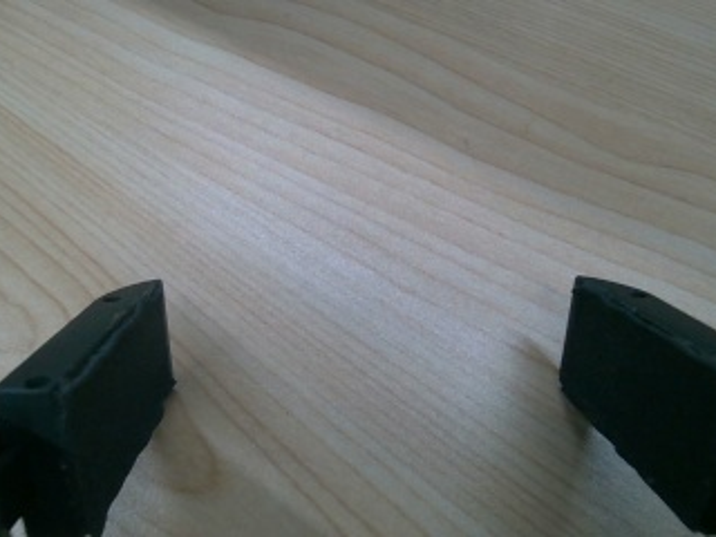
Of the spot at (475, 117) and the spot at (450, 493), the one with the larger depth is the spot at (475, 117).
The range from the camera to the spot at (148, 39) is 15.0cm.
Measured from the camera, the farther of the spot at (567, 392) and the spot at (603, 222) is the spot at (603, 222).
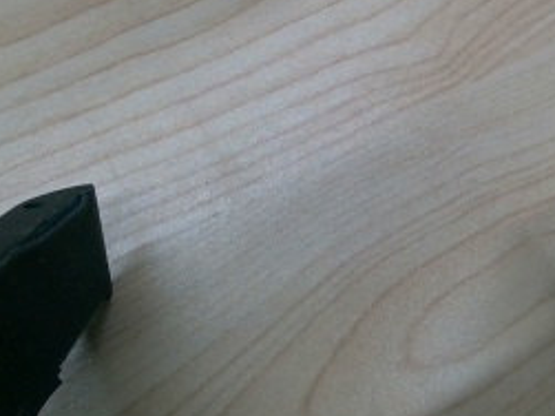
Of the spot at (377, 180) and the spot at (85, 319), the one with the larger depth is the spot at (377, 180).
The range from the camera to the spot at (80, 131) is 11.3cm.
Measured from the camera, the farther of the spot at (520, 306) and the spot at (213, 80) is the spot at (213, 80).
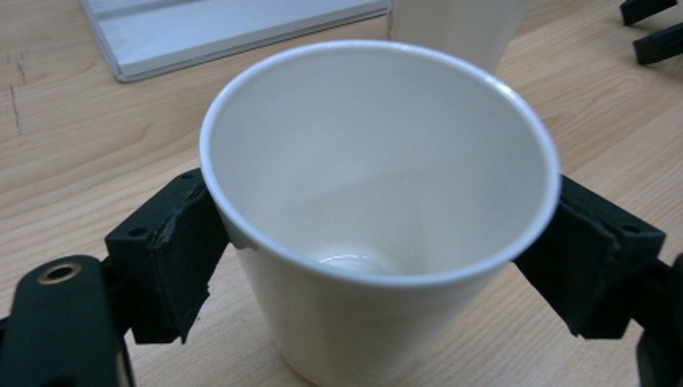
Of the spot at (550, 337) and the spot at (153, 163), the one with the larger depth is the spot at (153, 163).
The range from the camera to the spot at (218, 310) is 15.4cm.
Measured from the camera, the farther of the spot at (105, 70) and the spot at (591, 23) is the spot at (591, 23).
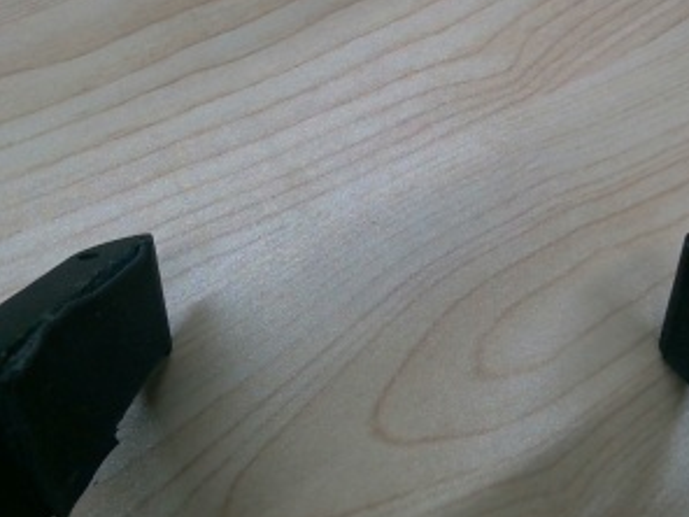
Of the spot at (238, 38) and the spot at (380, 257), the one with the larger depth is the spot at (238, 38).
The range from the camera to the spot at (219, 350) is 9.8cm.
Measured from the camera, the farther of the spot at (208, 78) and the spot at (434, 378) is the spot at (208, 78).
